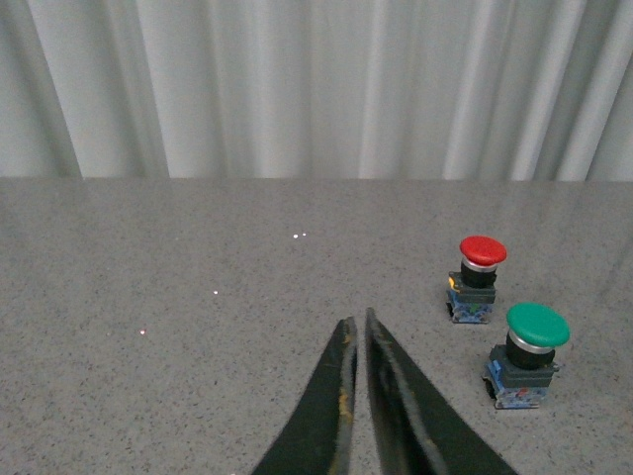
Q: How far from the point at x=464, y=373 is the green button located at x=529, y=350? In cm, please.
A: 7.1 cm or so.
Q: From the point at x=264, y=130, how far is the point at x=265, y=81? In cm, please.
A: Around 7.2 cm, point to point.
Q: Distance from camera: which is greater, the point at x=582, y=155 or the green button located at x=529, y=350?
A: The point at x=582, y=155.
